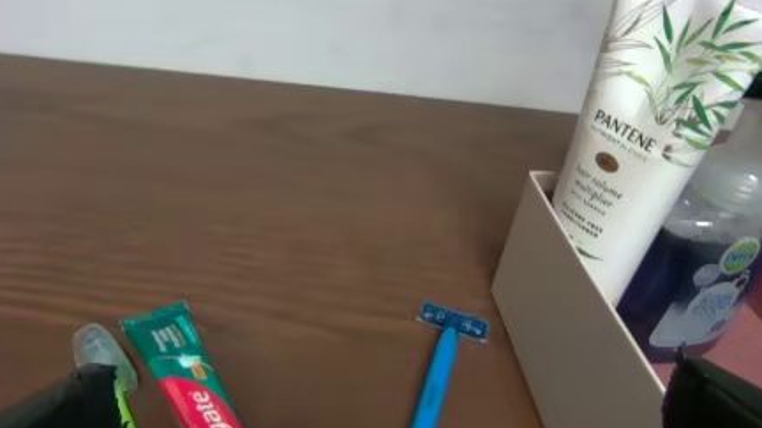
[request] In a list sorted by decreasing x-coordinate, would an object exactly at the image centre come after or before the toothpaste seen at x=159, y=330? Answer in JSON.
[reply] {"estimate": "before"}
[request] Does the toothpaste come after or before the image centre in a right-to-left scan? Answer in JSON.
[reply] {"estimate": "after"}
